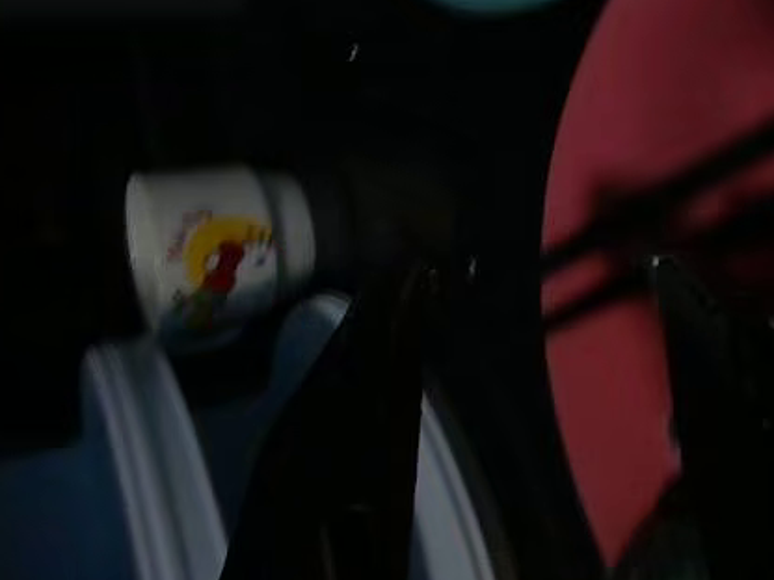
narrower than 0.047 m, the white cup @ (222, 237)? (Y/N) N
